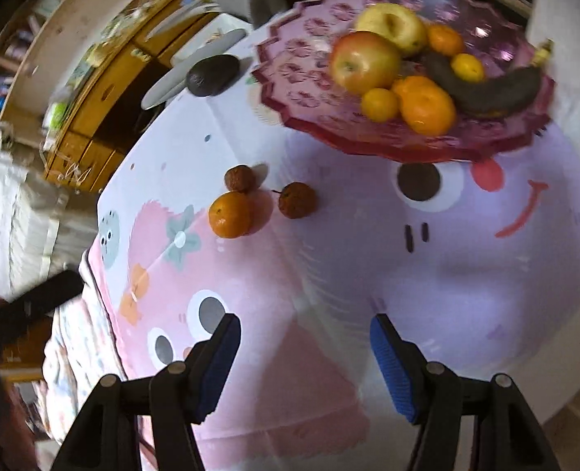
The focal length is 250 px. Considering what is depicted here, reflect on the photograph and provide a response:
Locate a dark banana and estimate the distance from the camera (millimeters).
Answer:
(489, 88), 117 millimeters

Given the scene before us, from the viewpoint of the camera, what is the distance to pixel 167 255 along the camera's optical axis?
0.301 m

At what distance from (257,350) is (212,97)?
1.124 ft

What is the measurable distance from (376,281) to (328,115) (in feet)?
0.466

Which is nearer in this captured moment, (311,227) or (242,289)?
(311,227)

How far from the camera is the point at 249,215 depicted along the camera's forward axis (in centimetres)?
23.2

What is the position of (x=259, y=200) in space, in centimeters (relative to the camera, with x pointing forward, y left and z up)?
(25.2, 3.1, 3.6)

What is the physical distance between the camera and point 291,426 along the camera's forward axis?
19.9cm

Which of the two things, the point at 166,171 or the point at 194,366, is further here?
the point at 166,171

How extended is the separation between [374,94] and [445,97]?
0.060 metres

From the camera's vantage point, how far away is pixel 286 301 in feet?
0.730

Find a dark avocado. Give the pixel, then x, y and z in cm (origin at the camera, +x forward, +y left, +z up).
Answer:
[213,76], at (28.2, 10.6, 21.8)

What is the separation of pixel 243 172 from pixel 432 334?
0.737 ft

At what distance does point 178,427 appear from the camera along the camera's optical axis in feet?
0.152

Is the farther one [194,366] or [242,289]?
[242,289]

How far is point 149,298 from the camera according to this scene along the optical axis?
30.8 cm

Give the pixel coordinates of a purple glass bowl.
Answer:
(296, 72)

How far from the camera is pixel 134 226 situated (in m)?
0.349

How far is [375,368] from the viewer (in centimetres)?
18.0

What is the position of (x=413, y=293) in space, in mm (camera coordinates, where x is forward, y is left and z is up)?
(179, -98, -45)
